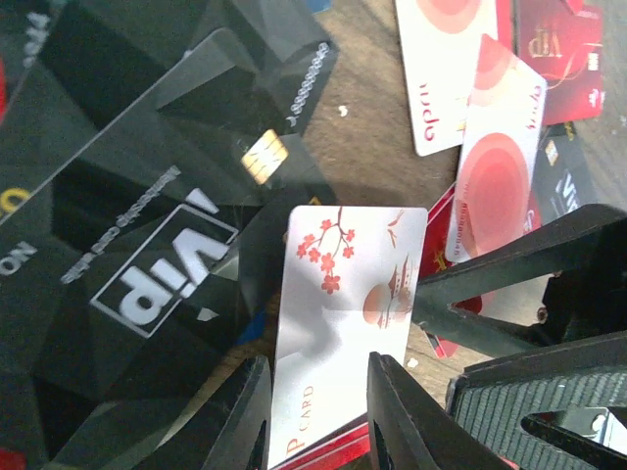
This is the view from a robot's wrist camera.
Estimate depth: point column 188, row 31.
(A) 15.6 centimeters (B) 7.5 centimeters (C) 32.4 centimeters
(B) 7.5 centimeters
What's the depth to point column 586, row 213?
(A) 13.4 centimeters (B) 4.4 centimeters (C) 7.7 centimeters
(A) 13.4 centimeters
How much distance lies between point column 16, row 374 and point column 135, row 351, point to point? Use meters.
0.020 meters.
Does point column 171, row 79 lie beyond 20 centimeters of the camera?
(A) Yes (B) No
(B) No
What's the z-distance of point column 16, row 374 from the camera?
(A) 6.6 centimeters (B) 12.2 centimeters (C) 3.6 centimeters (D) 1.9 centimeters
(A) 6.6 centimeters
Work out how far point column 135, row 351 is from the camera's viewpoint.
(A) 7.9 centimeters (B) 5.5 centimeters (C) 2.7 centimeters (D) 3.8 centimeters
(A) 7.9 centimeters
